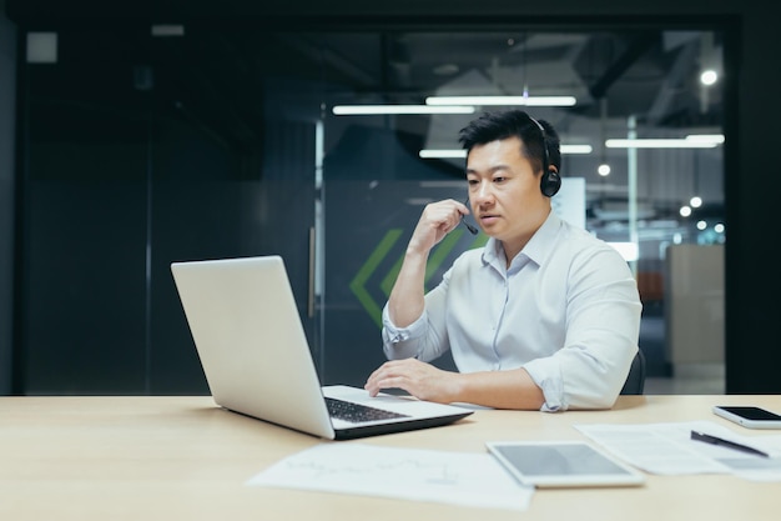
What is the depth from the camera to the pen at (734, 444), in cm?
111.1
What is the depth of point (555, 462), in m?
0.947
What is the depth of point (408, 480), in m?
0.929
